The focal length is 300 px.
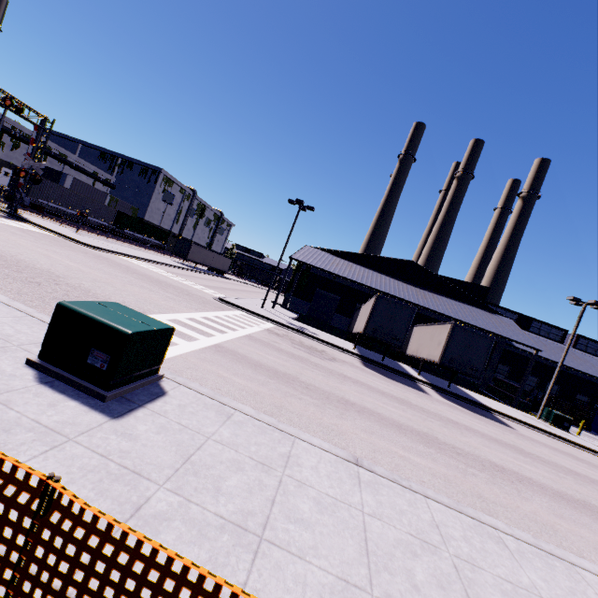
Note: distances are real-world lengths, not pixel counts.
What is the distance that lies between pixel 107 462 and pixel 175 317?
9.61m

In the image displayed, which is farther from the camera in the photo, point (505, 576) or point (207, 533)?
point (505, 576)

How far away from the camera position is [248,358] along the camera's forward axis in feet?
34.9

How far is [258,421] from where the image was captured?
575 cm

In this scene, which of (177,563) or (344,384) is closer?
(177,563)

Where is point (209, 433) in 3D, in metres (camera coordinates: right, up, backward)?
(-1.42, -2.14, -4.77)

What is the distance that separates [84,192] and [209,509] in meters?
60.5

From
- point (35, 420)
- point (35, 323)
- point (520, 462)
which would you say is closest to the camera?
point (35, 420)

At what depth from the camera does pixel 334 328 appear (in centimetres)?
3491

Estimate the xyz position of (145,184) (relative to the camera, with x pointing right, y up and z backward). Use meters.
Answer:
(-31.66, 23.58, -61.59)

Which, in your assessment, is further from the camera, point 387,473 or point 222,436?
point 387,473

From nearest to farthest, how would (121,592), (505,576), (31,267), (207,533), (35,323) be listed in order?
(121,592) → (207,533) → (505,576) → (35,323) → (31,267)

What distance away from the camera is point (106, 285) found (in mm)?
13414

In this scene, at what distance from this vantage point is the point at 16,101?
24344 millimetres

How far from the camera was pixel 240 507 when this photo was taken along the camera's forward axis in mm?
3521

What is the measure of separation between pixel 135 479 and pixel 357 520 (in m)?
2.89

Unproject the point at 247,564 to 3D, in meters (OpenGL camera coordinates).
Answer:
(-0.50, -2.55, -2.87)

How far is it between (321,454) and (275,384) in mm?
3763

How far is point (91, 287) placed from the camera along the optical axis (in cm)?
1208

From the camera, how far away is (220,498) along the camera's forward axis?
355cm

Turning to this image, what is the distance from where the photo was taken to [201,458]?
411 centimetres

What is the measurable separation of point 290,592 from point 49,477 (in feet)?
7.77

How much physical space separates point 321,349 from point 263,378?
9679mm
